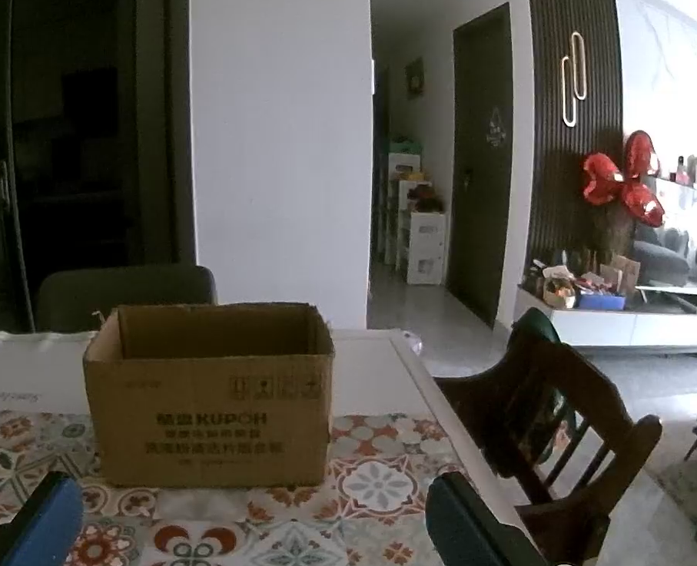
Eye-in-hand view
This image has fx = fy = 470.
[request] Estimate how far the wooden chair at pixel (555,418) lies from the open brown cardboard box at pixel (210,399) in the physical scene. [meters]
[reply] about 0.5 metres
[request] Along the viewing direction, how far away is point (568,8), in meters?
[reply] about 2.2 metres
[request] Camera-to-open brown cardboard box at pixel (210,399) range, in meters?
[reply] about 0.4 metres
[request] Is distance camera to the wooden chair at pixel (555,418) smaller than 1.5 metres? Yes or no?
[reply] yes
